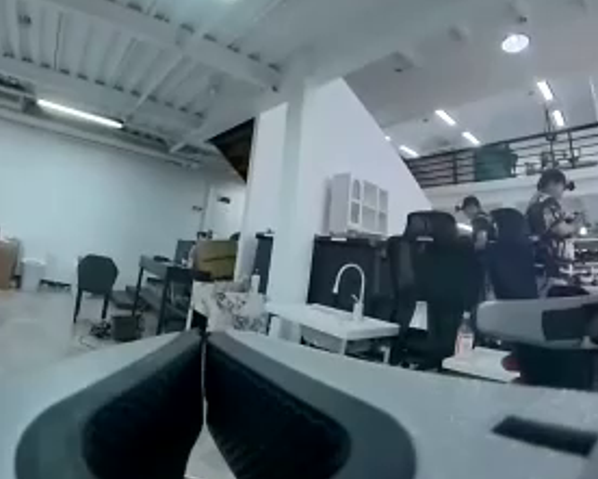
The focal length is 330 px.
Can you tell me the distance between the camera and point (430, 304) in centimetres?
195.9

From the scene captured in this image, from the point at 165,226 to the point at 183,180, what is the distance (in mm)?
824

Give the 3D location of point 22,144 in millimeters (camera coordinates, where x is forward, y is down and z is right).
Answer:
(3362, -1242, -3821)

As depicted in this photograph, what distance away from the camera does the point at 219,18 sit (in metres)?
2.15

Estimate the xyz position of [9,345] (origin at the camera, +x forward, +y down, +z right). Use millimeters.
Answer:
(1871, 947, -2107)

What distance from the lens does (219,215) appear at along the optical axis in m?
5.38

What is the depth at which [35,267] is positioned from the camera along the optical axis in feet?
11.65

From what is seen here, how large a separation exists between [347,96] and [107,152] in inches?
144.45

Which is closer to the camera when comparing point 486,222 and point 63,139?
point 486,222

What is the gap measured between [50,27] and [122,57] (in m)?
0.79

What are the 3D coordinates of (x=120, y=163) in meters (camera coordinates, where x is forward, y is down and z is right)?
(4.362, -1.115, -2.684)

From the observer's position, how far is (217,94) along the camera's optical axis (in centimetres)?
341.8

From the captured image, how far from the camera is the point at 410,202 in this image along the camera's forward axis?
18.294ft

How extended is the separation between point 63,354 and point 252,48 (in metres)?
3.08

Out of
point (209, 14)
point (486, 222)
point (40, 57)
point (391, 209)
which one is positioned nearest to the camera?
point (486, 222)

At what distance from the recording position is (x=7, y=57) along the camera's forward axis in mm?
2312

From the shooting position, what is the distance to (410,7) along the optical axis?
1.95 meters

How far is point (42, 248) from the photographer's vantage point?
3.74 m

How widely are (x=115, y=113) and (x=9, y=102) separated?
1564mm

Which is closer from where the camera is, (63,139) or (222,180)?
(63,139)

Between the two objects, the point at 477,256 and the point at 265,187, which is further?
the point at 265,187

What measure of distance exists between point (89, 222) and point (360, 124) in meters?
4.23

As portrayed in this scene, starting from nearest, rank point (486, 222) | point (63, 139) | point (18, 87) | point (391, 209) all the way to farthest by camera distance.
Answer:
1. point (486, 222)
2. point (18, 87)
3. point (63, 139)
4. point (391, 209)
